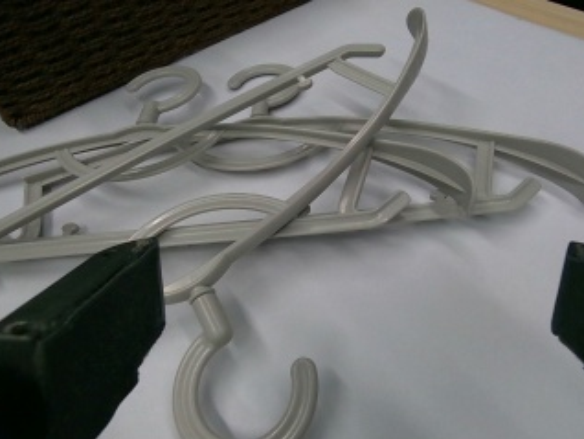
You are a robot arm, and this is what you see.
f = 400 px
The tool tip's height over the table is 10.2 cm.
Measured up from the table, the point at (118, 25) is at 4.7 cm.
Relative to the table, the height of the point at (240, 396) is 0.0 cm.
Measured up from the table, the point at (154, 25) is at 3.6 cm.
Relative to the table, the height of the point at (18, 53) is 5.5 cm.
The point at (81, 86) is 1.7 cm above the table.
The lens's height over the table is 19.6 cm.
